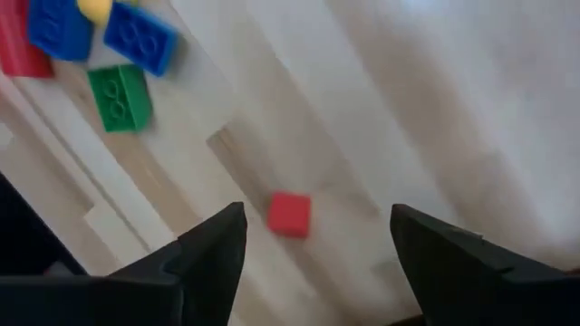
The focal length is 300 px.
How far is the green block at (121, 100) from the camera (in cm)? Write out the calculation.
Actual size ≈ 4.7 cm
Edge pixels: (113, 66), (129, 130)
Size in the image = sqrt((129 - 113)^2 + (130 - 66)^2) = 66 px
Distance from the camera = focal length * actual size / size in the image = 300 * 4.7 / 66 = 21.4 cm
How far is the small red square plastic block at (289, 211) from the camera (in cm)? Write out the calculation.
Actual size ≈ 3.5 cm
Edge pixels: (286, 236), (293, 193)
Size in the image = sqrt((293 - 286)^2 + (236 - 193)^2) = 44 px
Distance from the camera = focal length * actual size / size in the image = 300 * 3.5 / 44 = 23.9 cm
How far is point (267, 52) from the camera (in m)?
0.200
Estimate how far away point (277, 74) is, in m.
0.203
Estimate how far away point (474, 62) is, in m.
0.171
